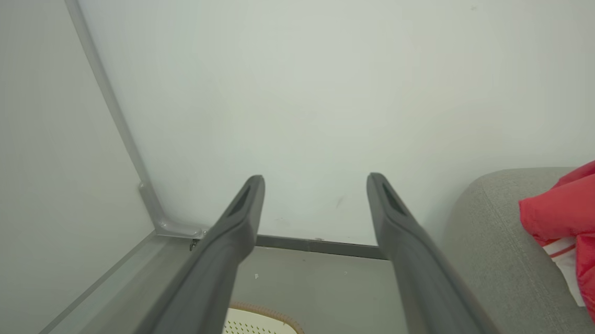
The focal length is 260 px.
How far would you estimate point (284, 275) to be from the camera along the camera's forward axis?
718mm

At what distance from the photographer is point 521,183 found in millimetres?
386

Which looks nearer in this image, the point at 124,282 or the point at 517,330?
the point at 517,330

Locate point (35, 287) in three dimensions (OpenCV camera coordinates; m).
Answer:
(-0.566, 0.261, 0.537)

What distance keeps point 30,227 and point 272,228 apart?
1.816ft

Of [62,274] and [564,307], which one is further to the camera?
[62,274]

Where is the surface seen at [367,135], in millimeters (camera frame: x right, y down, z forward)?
(150, -68, 556)

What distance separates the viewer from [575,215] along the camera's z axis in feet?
0.703

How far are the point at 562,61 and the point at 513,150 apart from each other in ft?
0.532

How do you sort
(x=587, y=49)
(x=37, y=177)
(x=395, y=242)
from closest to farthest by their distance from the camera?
(x=395, y=242), (x=587, y=49), (x=37, y=177)

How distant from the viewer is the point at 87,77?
0.642 meters

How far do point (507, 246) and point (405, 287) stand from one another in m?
0.350

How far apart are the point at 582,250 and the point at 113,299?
3.143ft

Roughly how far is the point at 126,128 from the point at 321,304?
2.341 ft

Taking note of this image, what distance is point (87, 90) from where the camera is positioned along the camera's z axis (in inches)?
25.37

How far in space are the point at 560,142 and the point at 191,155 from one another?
2.696 feet

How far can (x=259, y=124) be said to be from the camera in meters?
0.624

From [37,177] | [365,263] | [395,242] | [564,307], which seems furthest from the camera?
[365,263]

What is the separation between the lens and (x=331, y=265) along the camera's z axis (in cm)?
72.8

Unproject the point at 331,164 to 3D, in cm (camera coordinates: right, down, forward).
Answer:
(8.2, -0.7, 61.6)

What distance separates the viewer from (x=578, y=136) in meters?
0.435

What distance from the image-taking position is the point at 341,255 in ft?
2.473

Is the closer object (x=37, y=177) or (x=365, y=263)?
(x=37, y=177)
